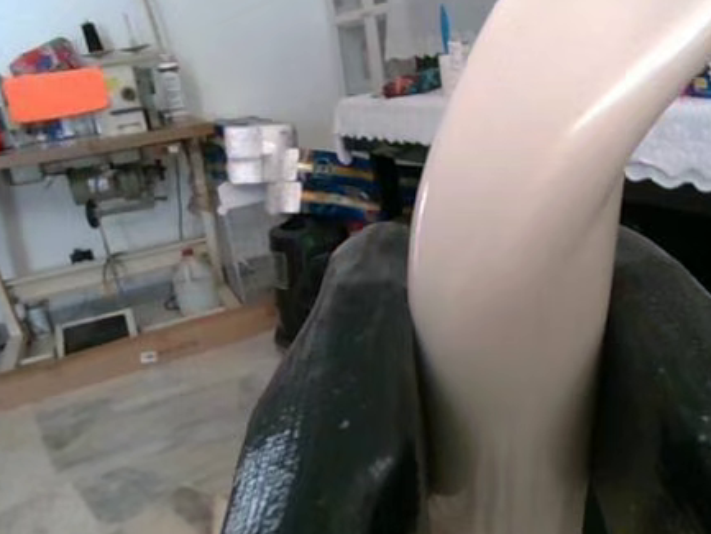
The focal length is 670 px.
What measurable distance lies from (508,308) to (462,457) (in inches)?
0.90

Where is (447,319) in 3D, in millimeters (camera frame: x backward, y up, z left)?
(-65, -5, -9)

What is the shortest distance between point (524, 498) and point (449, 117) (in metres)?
0.04

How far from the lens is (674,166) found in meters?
0.99

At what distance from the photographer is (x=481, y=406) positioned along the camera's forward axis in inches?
2.69

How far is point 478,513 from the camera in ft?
0.26

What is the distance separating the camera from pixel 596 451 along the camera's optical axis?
74mm

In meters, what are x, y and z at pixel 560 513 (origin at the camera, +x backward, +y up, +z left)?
(-0.081, -0.031, -0.026)

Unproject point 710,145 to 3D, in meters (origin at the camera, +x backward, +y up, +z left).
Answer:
(-0.928, 0.178, -0.521)

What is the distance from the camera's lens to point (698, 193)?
3.263ft

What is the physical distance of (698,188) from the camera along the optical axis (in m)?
0.95

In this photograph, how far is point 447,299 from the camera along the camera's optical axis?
2.51 inches

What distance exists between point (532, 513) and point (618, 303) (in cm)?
2.9

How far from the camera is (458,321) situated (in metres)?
0.06

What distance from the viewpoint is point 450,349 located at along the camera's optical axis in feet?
0.22
